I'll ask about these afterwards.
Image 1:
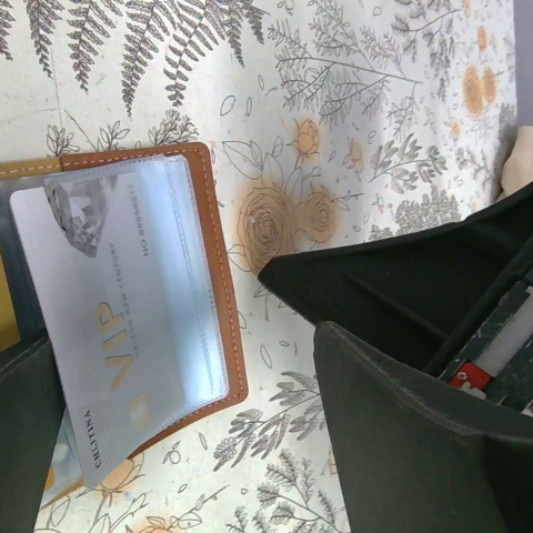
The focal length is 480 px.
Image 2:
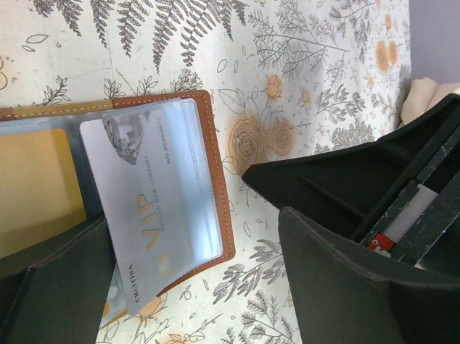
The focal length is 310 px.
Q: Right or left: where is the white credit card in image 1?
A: left
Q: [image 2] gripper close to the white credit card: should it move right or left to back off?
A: right
